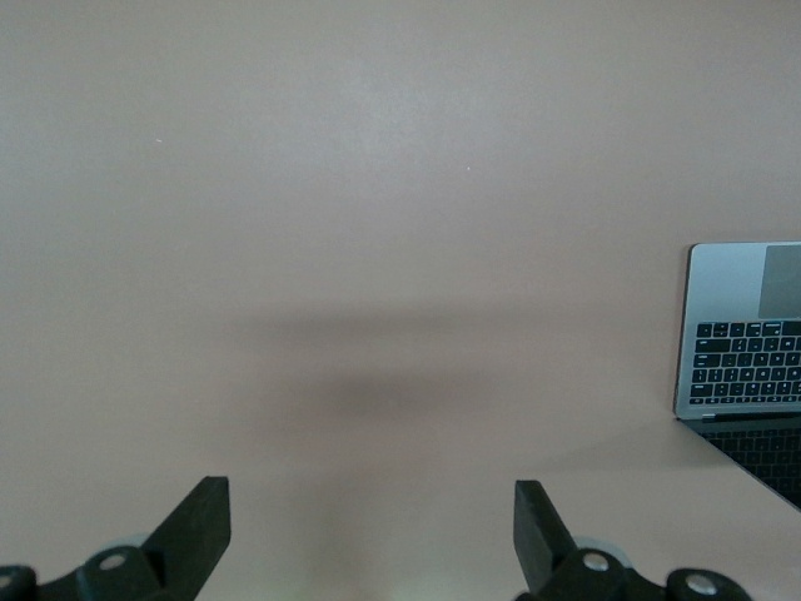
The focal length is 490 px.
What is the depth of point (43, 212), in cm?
51.6
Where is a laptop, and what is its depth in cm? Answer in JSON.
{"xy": [739, 374], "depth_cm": 56.7}
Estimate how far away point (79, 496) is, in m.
0.58
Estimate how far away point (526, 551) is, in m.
0.14
